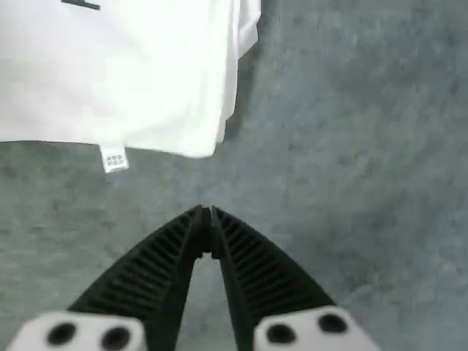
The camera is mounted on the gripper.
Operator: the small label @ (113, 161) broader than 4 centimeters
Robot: No.
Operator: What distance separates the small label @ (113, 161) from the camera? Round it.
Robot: 23 centimeters.
